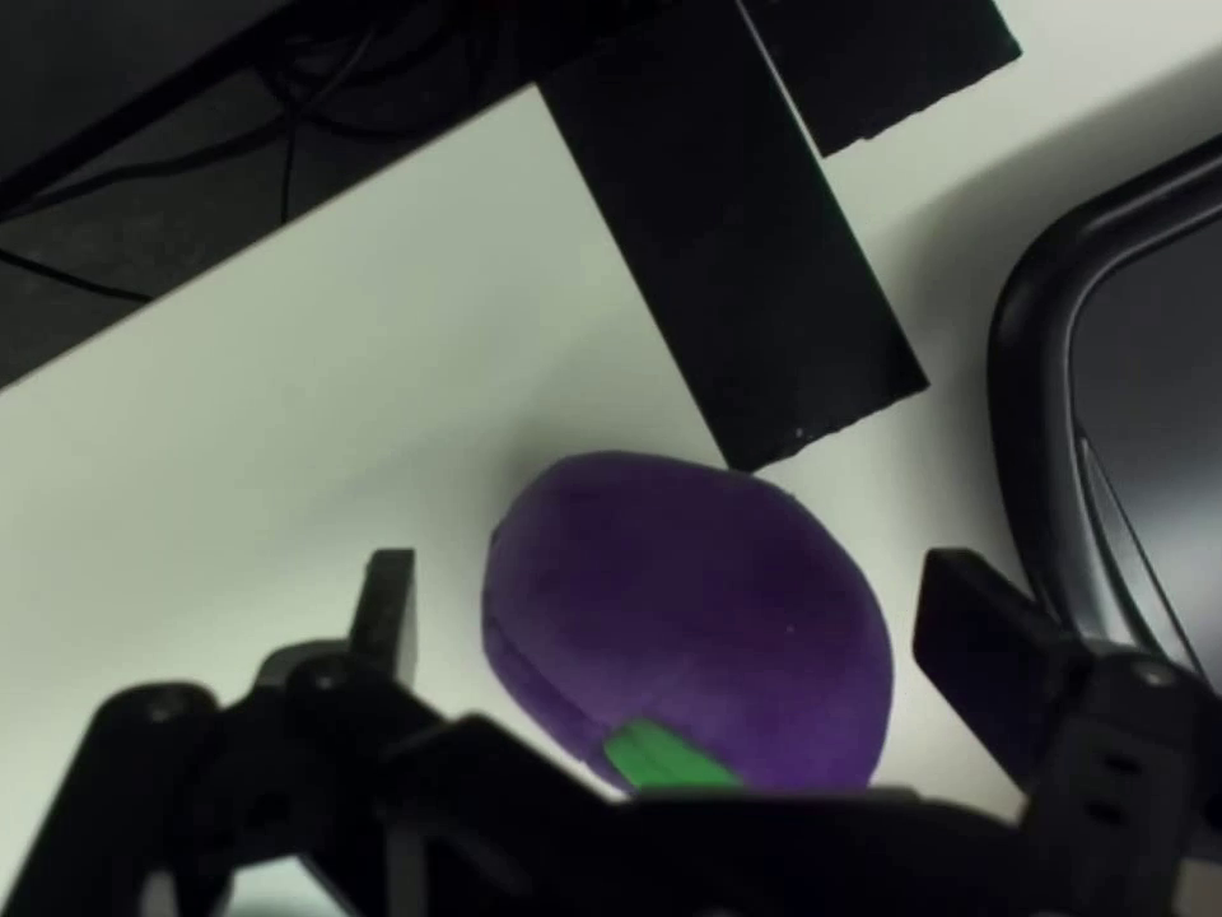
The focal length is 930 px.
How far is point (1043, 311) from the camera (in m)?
0.191
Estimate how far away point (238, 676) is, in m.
0.235
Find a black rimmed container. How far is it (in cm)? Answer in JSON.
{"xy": [1034, 383], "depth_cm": 19.2}
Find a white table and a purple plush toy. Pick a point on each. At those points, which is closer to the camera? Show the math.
White table: at (275, 433), depth: about 22.8 cm
Purple plush toy: at (689, 611), depth: about 16.9 cm
Depths: 16.9 < 22.8
Closer: purple plush toy
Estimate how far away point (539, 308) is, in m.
0.223
